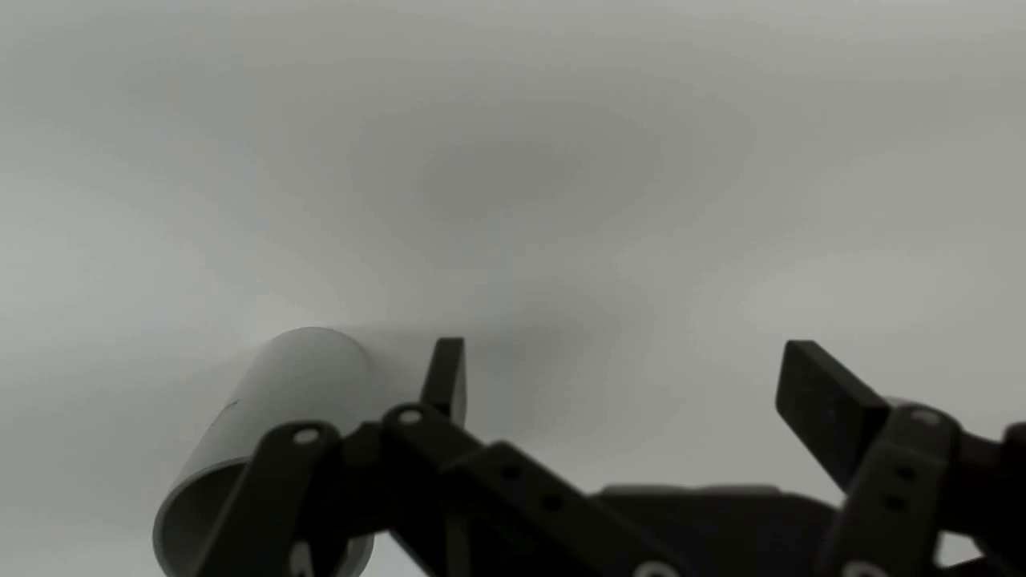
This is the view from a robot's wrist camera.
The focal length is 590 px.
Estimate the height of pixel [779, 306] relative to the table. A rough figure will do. approximately 0 inches
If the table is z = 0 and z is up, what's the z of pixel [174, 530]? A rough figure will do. approximately 5 inches
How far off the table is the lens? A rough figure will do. approximately 13 inches
